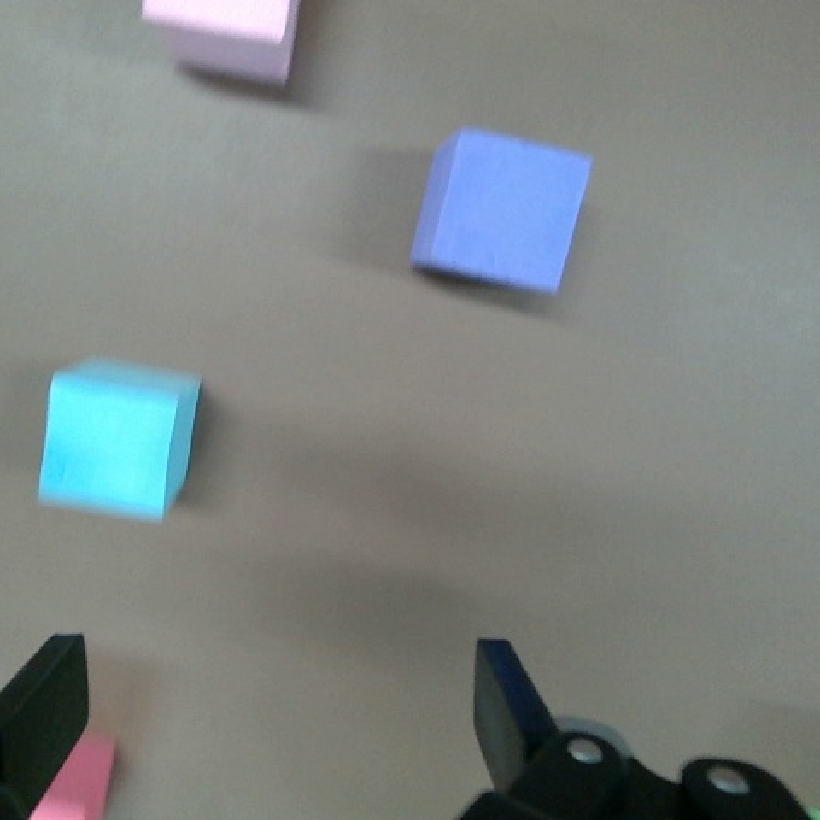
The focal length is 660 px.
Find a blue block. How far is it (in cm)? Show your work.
Position in the image: (503, 195)
Endpoints: (484, 280), (517, 139)
Size in the image = √((517 − 484)² + (280 − 139)²) = 145 px
Actual size ≈ 6.3 cm
Distance from the camera = focal length × actual size / size in the image = 660 × 6.3 / 145 = 28.7 cm
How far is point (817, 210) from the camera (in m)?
0.357
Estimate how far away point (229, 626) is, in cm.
40.5
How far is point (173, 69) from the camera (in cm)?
34.0
